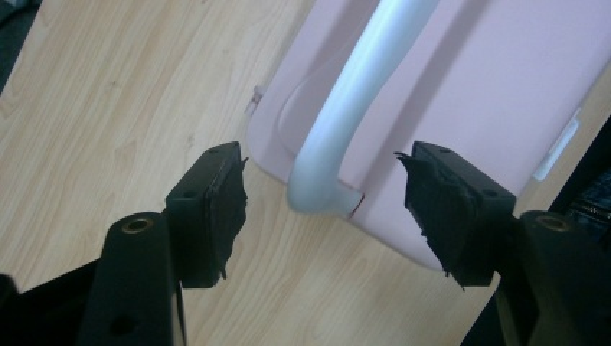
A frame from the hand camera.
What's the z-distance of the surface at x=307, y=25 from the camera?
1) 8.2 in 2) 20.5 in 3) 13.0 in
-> 1
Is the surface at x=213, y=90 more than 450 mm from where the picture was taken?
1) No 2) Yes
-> 1
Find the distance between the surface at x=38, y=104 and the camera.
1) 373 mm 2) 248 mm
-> 1
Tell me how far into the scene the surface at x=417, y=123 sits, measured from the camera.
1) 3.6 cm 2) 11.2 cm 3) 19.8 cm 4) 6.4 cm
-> 3
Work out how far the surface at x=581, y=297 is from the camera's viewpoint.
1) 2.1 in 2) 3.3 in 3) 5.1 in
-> 1
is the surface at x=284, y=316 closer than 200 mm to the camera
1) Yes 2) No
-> 2
